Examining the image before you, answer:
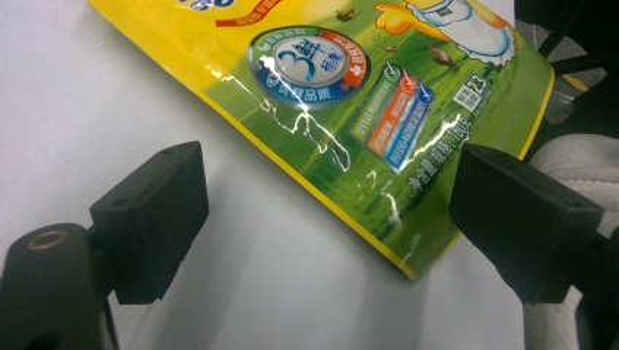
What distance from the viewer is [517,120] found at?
0.382ft

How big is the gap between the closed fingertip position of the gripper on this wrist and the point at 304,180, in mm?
10

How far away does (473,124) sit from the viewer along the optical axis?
11.1 centimetres

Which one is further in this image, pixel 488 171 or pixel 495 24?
pixel 495 24

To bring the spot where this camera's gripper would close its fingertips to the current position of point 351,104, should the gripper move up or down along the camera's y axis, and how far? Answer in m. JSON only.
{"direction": "up", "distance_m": 0.021}

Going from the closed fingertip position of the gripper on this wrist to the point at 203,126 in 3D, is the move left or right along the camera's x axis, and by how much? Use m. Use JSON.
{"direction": "left", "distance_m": 0.042}

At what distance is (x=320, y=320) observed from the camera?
3.62 inches

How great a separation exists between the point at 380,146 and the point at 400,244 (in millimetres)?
33

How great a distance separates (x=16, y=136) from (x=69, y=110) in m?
0.02

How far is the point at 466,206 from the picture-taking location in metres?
0.09

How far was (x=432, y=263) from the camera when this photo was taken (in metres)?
0.10

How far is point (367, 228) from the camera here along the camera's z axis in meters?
0.10

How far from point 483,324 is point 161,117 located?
128mm

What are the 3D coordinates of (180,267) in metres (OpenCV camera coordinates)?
(-0.037, 0.026, 0.090)

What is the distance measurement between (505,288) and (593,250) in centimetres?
5.0

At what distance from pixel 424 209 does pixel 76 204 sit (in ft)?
0.35

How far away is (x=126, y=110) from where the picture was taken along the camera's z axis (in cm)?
10.9

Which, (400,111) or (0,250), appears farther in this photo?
(400,111)

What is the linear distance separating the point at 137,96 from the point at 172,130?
19 mm

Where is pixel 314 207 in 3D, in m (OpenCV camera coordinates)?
(0.002, 0.011, 0.107)

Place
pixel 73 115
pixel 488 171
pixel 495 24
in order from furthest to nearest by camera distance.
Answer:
1. pixel 495 24
2. pixel 73 115
3. pixel 488 171

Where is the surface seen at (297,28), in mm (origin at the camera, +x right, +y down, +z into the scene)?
(-5, -59, 126)

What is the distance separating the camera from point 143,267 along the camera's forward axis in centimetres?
6.4

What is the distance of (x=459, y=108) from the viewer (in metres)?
0.12

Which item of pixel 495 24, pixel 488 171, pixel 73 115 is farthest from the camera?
pixel 495 24

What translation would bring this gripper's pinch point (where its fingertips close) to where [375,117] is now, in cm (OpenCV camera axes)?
(1.9, -1.6, 0.5)

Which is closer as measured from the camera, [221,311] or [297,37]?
[221,311]
